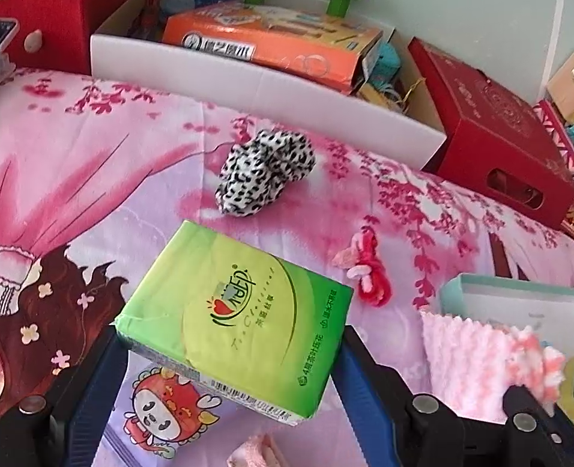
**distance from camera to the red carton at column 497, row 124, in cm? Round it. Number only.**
49

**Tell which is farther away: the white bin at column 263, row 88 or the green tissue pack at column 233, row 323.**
white bin

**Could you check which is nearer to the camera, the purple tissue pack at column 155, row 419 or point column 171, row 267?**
point column 171, row 267

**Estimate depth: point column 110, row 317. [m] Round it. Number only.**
0.21

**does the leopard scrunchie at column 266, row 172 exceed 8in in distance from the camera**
yes

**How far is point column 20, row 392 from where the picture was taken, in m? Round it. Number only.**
0.16

